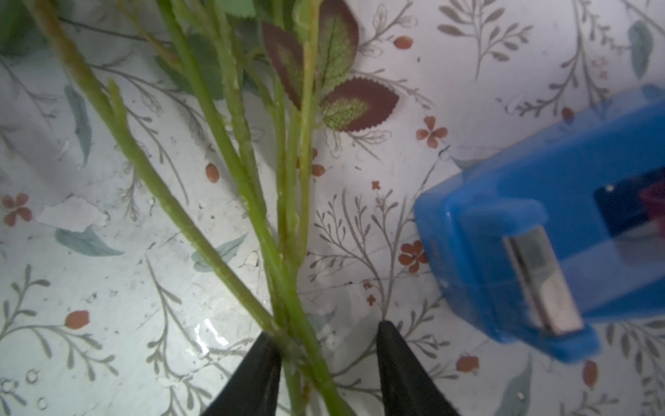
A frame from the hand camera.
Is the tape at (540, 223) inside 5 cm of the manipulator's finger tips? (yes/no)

No.

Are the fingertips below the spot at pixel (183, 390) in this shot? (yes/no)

No.

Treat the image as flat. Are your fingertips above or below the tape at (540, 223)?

Below.

